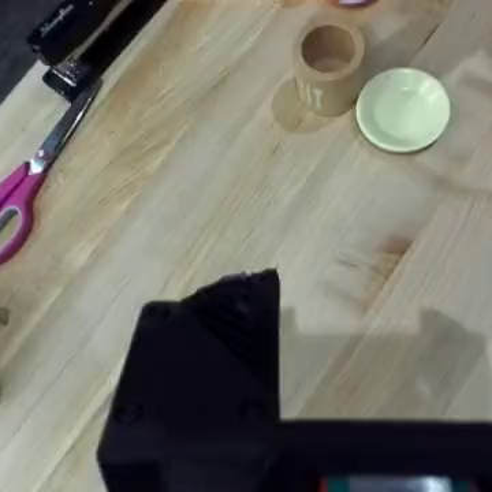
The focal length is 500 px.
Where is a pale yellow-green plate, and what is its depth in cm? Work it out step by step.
Position in the image: (403, 104)
Endpoints: (371, 141), (435, 78)
Apparent size = √((435 - 371)² + (141 - 78)²) = 90 px
Real size ≈ 7.9 cm
Depth = focal length · real size / apparent size = 500 · 7.9 / 90 = 43.9 cm
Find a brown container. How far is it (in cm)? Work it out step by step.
Position in the image: (331, 45)
Endpoints: (295, 67), (361, 67)
Apparent size = 361 - 295 = 66 px
Real size ≈ 5.3 cm
Depth = focal length · real size / apparent size = 500 · 5.3 / 66 = 40.2 cm
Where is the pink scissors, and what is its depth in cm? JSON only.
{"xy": [8, 198], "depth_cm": 45.2}
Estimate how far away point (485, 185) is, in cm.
41.7
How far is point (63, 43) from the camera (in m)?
0.44
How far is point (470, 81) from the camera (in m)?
0.44
